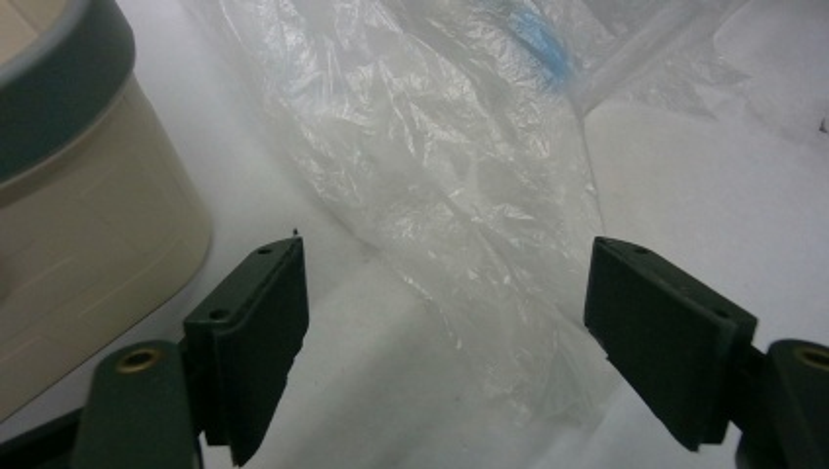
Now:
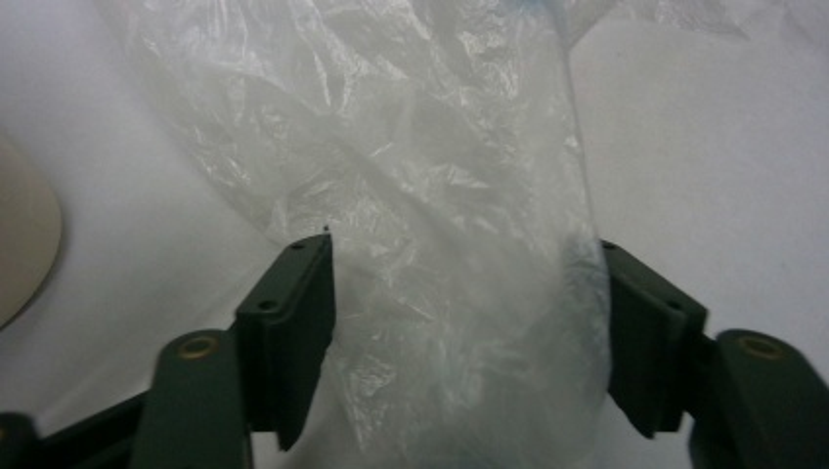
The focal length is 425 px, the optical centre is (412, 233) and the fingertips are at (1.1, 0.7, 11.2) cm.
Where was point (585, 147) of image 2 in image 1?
[598, 191]
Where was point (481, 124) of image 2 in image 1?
[525, 174]
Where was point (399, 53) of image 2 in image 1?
[466, 125]
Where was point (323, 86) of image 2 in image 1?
[409, 145]
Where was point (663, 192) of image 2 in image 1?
[654, 228]
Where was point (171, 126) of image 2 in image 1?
[293, 158]
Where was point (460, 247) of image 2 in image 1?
[516, 259]
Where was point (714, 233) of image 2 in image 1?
[693, 259]
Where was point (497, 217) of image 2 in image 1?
[540, 237]
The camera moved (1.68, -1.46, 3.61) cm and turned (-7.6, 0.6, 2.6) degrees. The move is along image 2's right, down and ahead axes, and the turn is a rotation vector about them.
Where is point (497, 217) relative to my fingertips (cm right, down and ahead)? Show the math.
Same point in image 1: (540, 237)
Lens distortion: small
Corrected for the turn = (540, 237) rotated by (7.6, -0.6, -2.6) degrees = (535, 175)
Parallax in y = 175 - 217 = -42 px
Pixels from centre = 175 - 233 = -58 px
Depth = (focal length × move down - pixels from centre × move ahead) / parallax = (425 × (-1.46) - (-58) × 3.61) / (-42) = (-620.5 - (-209.38)) / (-42) = -411.12 / (-42) = 9.8 cm
Right of the camera = (x - centre x) × depth / focal length = (497 - 412) × 9.8 / 425 = 2.0 cm
Down from the camera = (y - centre y) × depth / focal length = (217 - 233) × 9.8 / 425 = -0.4 cm
From the fingertips = (right, down, depth) - fingertips = (2.0, -0.4, 9.8) - (1.1, 0.7, 11.2) = (0.9, -1.1, -1.4) cm
Between the fingers? maybe
